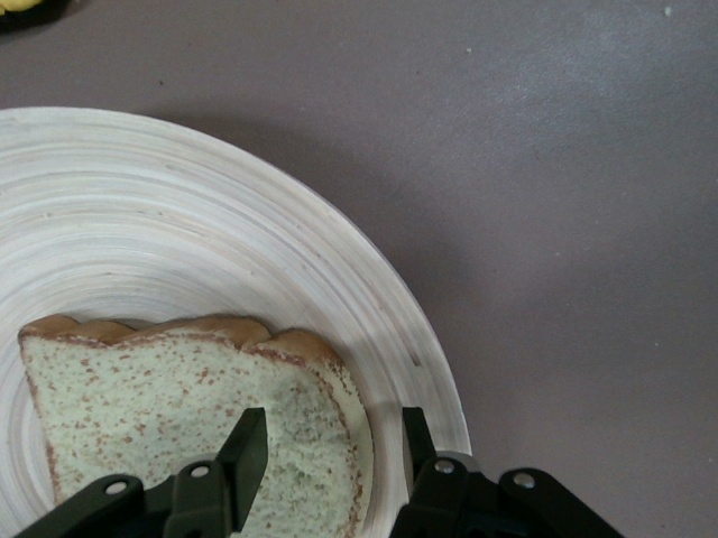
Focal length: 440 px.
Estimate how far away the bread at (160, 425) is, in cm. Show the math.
Actual size ≈ 14.0 cm
Edges: (43, 425), (370, 427)
Apparent size = √((370 − 43)² + (427 − 425)²) = 327 px
Distance = focal length × actual size ÷ apparent size = 440 × 14.0 ÷ 327 = 18.8 cm
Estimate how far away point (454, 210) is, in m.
0.19
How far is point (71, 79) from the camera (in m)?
0.19
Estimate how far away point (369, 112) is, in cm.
18.3
